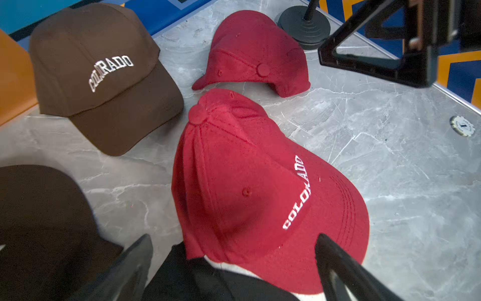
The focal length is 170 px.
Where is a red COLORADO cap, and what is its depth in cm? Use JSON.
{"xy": [254, 52], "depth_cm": 20.8}
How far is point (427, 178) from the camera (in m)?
0.273
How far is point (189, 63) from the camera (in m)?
0.330
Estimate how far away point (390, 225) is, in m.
0.245
